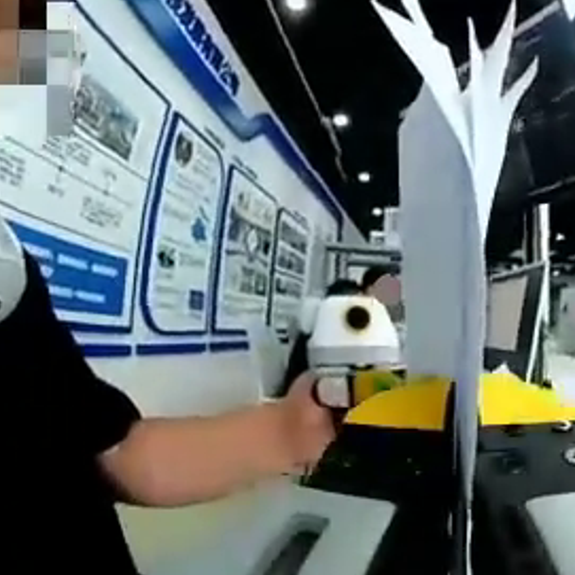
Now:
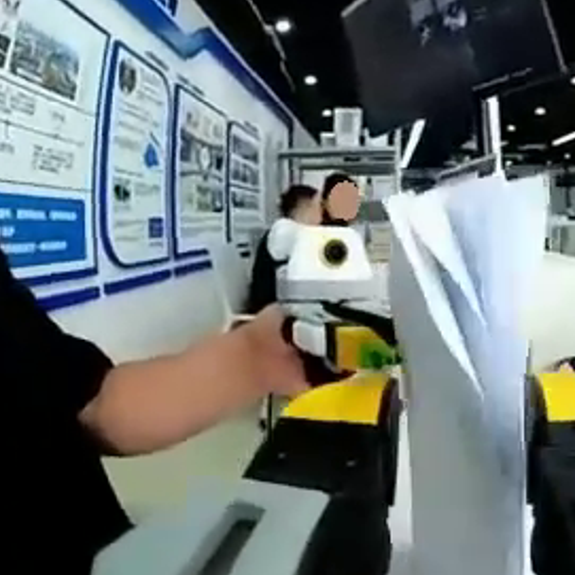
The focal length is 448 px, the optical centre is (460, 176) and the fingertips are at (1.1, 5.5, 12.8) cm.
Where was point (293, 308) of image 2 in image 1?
[322, 371]
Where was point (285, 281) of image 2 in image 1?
[315, 348]
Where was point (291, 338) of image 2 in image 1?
[317, 396]
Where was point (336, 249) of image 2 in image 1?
[363, 316]
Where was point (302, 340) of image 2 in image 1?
[327, 395]
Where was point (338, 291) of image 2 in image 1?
[364, 356]
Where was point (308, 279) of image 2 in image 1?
[337, 345]
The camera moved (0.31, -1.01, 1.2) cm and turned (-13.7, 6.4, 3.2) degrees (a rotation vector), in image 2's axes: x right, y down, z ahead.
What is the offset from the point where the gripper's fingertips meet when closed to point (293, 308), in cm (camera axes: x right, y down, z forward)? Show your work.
Same point in image 1: (322, 371)
Lens distortion: too large to triangulate
Depth ≈ 32.3 cm
Right of the camera ≈ -13.1 cm
Down from the camera ≈ 10.4 cm
From the fingertips = (right, down, depth) − fingertips = (-13.1, 10.4, 32.3) − (1.1, 5.5, 12.8) = (-14.2, 4.9, 19.5) cm
Between the fingers? no
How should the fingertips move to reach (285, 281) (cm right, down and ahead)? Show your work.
Same point in image 1: (315, 348)
Lens distortion: too large to triangulate
Depth ≈ 33.4 cm
Right of the camera ≈ -14.1 cm
Down from the camera ≈ 8.4 cm
From the fingertips = (right, down, depth) − fingertips = (-14.1, 8.4, 33.4) − (1.1, 5.5, 12.8) = (-15.2, 2.9, 20.6) cm
Between the fingers? no
